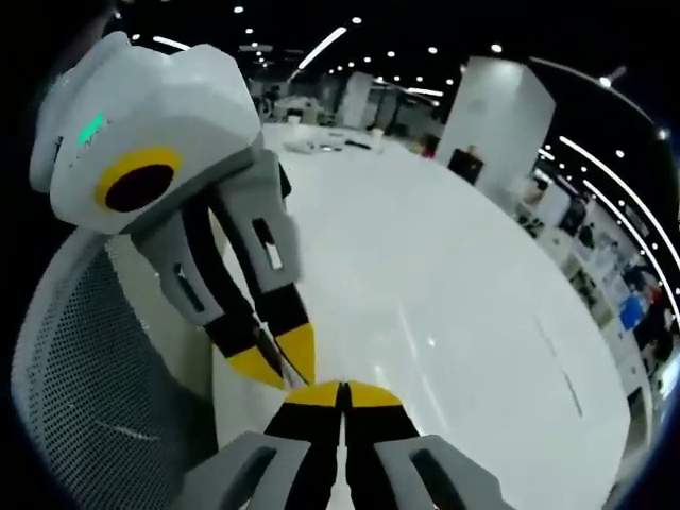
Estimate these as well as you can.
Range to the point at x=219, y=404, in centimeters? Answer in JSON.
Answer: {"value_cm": 15.8}
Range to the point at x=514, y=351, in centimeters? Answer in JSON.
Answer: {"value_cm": 27.7}
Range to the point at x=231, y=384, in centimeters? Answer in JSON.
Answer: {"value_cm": 17.6}
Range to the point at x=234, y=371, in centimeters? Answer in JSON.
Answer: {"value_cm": 18.6}
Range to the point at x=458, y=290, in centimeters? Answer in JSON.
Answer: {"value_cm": 35.6}
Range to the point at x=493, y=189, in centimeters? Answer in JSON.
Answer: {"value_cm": 208.9}
